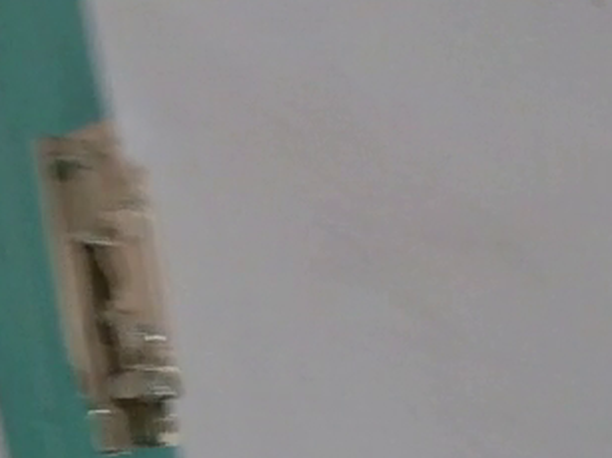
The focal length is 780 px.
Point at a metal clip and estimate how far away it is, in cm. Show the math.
Location: (112, 303)
Opposite edges: (81, 130), (139, 446)
Span in pixels = sqrt((139 - 81)**2 + (446 - 130)**2) = 321 px
Physical span ~ 9.9 cm
Distance = focal length * physical span / span in pixels = 780 * 9.9 / 321 = 24.1 cm
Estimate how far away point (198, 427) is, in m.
0.24
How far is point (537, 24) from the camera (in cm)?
20.2
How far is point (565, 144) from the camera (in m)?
0.20
